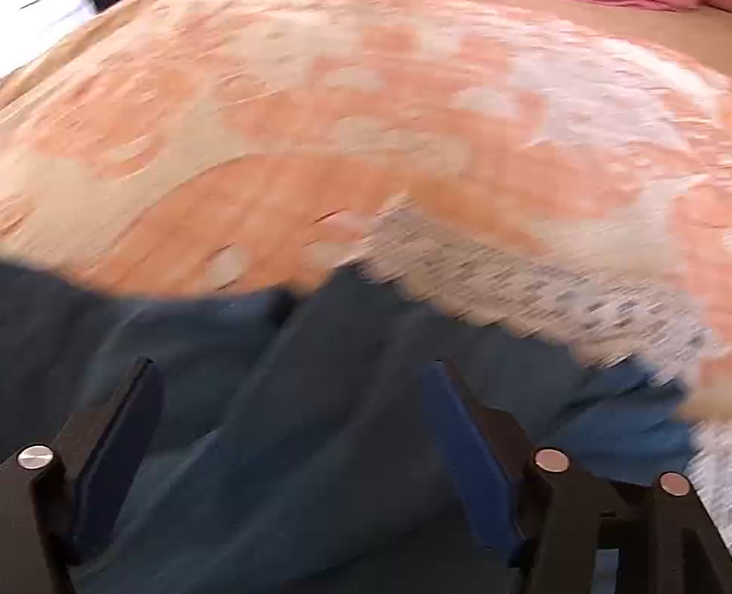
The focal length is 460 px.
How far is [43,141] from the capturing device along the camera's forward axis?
1.205 ft

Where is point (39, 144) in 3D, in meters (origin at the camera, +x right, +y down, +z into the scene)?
(-0.328, -0.152, 0.365)

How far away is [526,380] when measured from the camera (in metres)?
0.198

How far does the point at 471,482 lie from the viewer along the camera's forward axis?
0.086 m

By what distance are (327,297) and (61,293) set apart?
15.9 cm

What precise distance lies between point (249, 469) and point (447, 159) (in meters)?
0.241

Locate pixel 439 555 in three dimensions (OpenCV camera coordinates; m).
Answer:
(0.031, 0.098, 0.155)

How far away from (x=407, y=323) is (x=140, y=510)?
0.147m

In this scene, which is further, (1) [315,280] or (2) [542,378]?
(1) [315,280]

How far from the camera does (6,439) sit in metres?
0.174

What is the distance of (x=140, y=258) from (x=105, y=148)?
0.160 metres

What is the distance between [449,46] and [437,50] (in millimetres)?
20

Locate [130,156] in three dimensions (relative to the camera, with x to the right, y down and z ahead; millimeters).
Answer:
(-194, -115, 336)

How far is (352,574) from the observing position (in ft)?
0.499

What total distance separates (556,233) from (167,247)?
24.5 cm

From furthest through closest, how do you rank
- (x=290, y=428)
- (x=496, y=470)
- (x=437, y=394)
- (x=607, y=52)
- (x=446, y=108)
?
(x=607, y=52) > (x=446, y=108) > (x=290, y=428) > (x=437, y=394) > (x=496, y=470)

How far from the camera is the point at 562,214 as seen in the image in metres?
0.277

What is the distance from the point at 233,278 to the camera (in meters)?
0.258

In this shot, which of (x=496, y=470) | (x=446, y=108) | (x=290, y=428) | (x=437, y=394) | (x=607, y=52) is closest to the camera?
(x=496, y=470)

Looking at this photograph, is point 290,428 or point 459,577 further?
point 290,428

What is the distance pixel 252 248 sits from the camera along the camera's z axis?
27.1cm

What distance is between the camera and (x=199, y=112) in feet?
1.216

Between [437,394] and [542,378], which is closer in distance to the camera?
[437,394]
